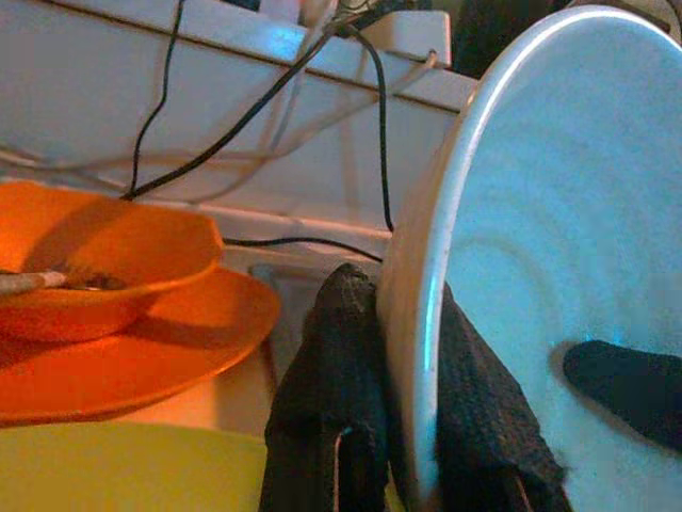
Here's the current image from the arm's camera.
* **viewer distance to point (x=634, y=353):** 14.0 centimetres
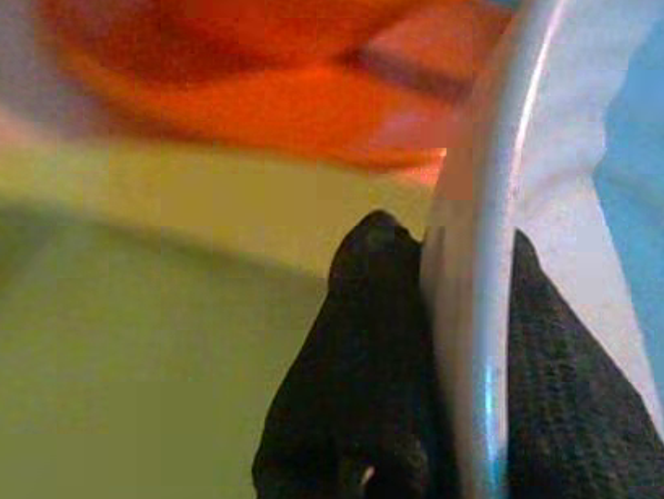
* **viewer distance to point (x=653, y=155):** 13.5 centimetres
